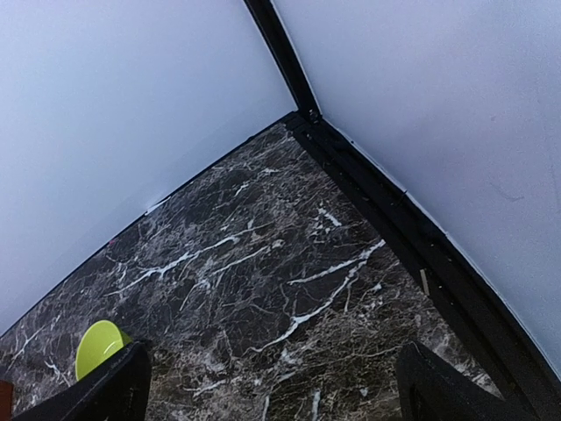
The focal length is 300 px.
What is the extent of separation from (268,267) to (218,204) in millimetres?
149

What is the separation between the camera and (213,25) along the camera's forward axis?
1.293 ft

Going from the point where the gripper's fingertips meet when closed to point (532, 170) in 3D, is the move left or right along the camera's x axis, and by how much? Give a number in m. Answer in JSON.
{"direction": "right", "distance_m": 0.168}

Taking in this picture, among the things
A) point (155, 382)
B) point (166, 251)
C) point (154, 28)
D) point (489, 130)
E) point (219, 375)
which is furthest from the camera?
point (166, 251)

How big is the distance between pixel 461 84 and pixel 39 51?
51.1cm

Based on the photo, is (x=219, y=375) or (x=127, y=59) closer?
(x=219, y=375)

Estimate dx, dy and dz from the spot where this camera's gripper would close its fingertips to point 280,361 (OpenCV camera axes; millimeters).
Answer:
(8, 104, 192)

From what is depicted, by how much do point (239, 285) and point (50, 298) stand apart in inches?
19.99

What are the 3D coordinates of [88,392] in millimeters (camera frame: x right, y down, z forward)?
(-49, 49, 60)

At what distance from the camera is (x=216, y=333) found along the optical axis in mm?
335

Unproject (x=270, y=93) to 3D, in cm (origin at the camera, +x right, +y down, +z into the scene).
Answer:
(-0.4, -21.0, 50.9)

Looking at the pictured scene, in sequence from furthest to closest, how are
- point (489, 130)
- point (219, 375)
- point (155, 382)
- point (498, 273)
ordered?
point (155, 382) > point (219, 375) > point (498, 273) > point (489, 130)

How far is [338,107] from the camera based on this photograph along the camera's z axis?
437mm

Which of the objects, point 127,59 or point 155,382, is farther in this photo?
point 127,59

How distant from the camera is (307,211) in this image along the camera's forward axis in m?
0.381

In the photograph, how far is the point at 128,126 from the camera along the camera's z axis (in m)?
0.445

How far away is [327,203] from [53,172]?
0.462m

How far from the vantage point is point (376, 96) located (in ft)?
1.000

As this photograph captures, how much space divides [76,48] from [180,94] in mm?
186

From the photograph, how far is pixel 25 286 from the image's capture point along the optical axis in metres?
0.543

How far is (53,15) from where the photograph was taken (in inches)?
11.05

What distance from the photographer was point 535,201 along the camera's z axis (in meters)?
0.152

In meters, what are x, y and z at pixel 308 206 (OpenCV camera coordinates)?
(0.046, -0.006, 0.385)

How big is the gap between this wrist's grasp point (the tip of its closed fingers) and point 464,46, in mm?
201

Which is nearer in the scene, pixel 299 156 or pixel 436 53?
pixel 436 53

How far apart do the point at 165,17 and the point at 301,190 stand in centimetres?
32.5

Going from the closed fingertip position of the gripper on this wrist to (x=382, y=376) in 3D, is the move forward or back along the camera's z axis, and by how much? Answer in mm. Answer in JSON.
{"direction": "forward", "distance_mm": 143}
